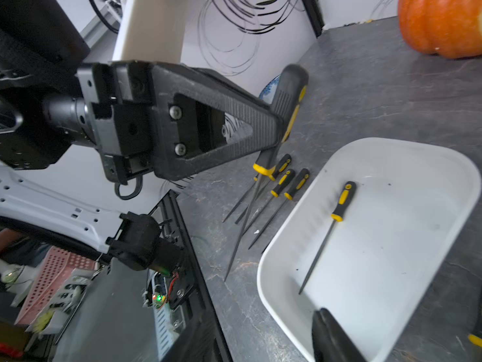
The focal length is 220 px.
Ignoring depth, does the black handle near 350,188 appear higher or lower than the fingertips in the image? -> Higher.
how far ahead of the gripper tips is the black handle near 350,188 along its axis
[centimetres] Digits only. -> 23.3
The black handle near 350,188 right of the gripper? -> Yep.
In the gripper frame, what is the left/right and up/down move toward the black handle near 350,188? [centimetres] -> right: 12.8, down: 4.9
